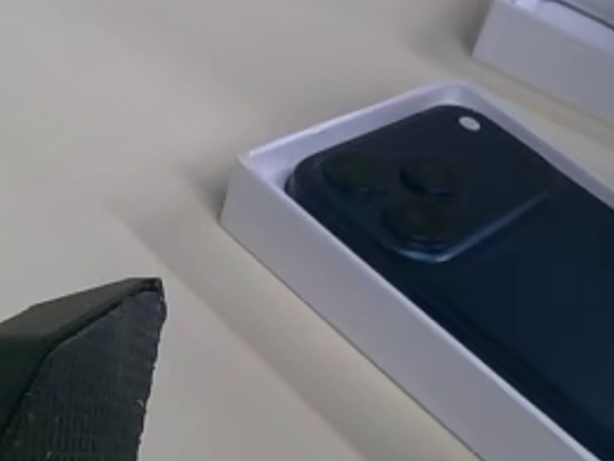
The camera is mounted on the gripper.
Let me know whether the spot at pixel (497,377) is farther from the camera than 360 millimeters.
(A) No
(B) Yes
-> A
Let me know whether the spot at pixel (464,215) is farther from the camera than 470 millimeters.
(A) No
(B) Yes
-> A
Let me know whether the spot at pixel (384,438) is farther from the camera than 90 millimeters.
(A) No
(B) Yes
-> B
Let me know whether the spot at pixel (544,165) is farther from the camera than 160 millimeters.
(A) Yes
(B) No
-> A
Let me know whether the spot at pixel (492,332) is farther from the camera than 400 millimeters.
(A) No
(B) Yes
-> A
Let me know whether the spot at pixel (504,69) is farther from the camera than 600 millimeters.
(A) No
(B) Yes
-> A
